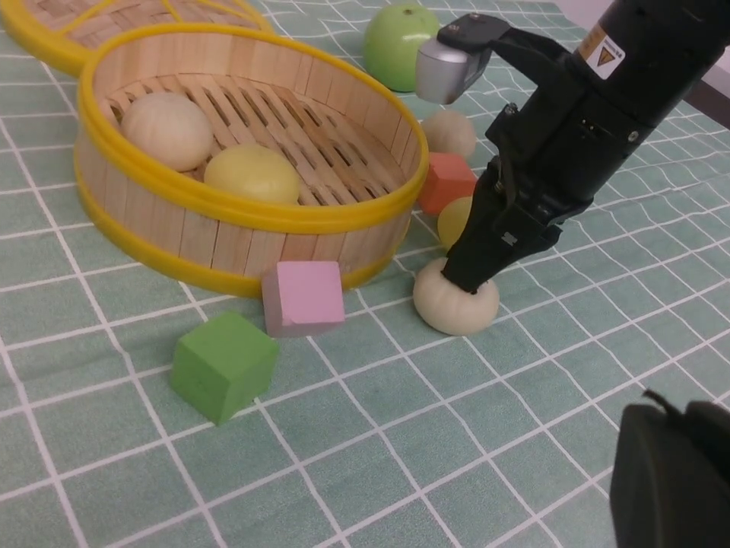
Operator: What's the depth to the surface at (614, 68) (metres)? Leave out the unit.
Robot: 0.319
Operator: Let me know the depth of the surface at (239, 468). [metres] Leave out the unit.
Robot: 0.324
Operator: Work out how far the surface at (74, 186) is from the camera's viewpoint. [metres] Leave out the unit.
Robot: 0.439
Operator: Identify whichever of the surface at (18, 468) and the surface at (361, 336) lies farther from the camera.
Robot: surface at (361, 336)
Operator: Give the depth of the surface at (556, 356) relative to the camera. [metres] Leave out the unit.
Robot: 0.446
Operator: Between the surface at (556, 356) and the surface at (18, 468), what's the distance (metres)? Leave out the unit.
Robot: 0.310
Operator: How far from the surface at (239, 468) is the surface at (593, 354) (metres)? Leave out the unit.
Robot: 0.255
Operator: Compute the depth of the surface at (593, 354) in camera coordinates. [metres] Leave out the unit.
Robot: 0.458
